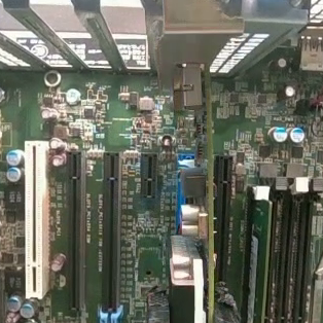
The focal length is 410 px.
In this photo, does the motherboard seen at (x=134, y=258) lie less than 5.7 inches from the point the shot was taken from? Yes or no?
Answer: No
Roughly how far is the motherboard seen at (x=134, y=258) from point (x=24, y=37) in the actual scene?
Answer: About 5.2 inches.
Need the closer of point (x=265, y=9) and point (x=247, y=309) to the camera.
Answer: The closer one is point (x=265, y=9).
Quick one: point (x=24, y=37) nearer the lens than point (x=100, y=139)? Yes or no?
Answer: Yes
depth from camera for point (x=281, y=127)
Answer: That's 9.0 inches.
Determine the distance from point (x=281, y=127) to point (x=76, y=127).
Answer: Best guess: 4.5 inches.
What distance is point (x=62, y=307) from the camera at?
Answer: 9.1 inches or so.
